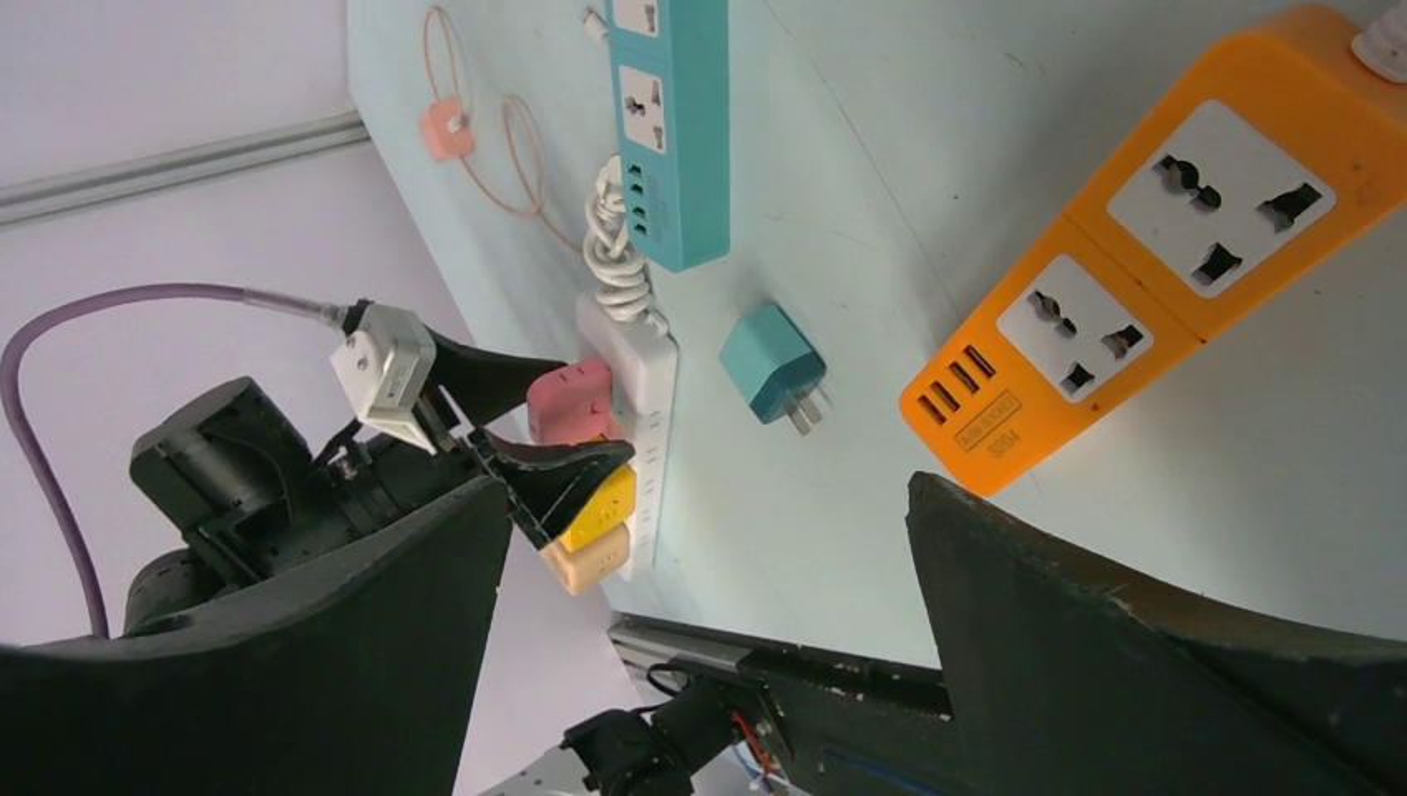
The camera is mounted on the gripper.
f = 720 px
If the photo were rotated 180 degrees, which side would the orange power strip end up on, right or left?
Left
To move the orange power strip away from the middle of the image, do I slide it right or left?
Right
